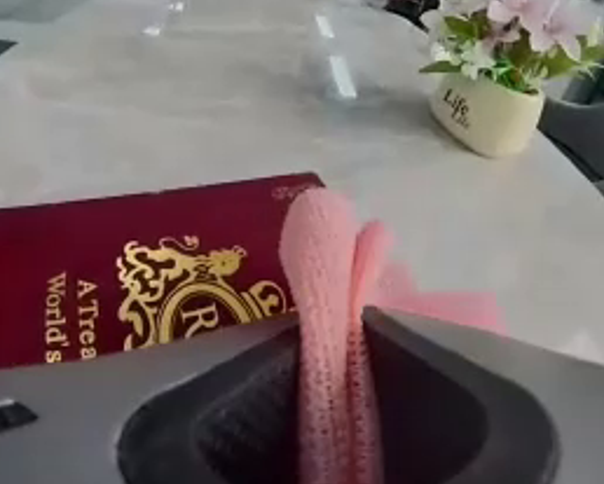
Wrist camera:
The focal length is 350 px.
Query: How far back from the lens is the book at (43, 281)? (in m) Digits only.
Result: 0.132
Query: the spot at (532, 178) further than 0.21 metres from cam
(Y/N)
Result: Y
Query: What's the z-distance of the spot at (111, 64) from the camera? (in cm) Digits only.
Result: 32.9
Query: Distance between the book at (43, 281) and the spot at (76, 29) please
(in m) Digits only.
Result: 0.413
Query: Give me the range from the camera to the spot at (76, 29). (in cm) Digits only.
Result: 36.9
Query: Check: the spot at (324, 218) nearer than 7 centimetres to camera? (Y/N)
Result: N
